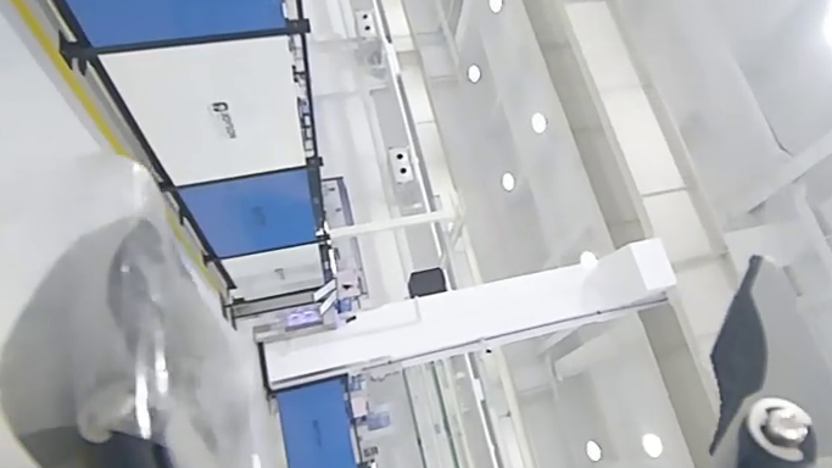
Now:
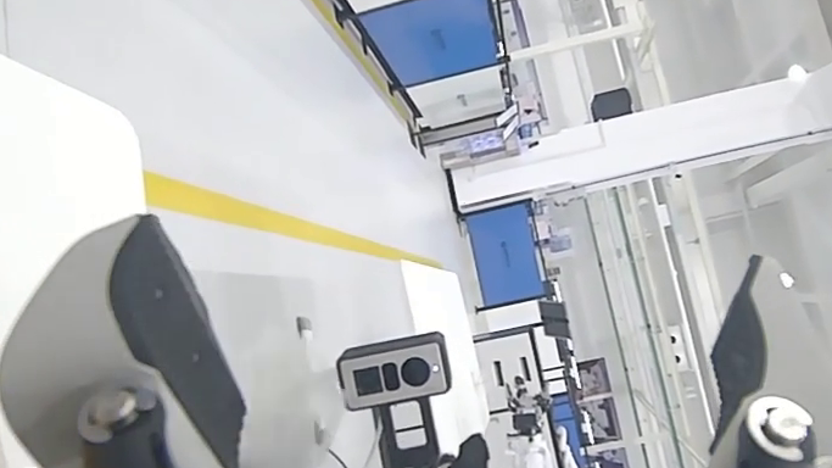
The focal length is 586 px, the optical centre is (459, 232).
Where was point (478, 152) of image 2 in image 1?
[293, 326]
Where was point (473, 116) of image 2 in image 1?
[290, 289]
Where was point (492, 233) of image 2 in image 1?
[304, 411]
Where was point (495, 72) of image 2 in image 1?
[314, 248]
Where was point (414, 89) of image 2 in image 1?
[230, 261]
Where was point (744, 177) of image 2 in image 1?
[551, 351]
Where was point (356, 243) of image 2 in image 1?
hidden
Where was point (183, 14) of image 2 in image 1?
out of view
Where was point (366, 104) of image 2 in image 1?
[184, 271]
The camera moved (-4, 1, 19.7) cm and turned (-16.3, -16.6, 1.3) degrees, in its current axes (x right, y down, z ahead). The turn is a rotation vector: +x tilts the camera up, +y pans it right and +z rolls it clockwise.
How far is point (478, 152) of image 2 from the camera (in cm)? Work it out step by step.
Match in image 1: (293, 326)
Lens distortion: small
With the camera's turn undone = (293, 326) rotated by (16.3, 16.6, -1.3) degrees = (469, 158)
Shift in x = 469 - 478 = -9 px, too small to triangulate
Depth ~ 615.4 cm
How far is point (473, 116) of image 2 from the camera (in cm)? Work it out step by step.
Match in image 1: (290, 289)
Lens distortion: small
With the camera's turn undone = (290, 289) rotated by (16.3, 16.6, -1.3) degrees = (464, 123)
Shift in x = 464 - 473 = -9 px, too small to triangulate
Depth ~ 573.5 cm
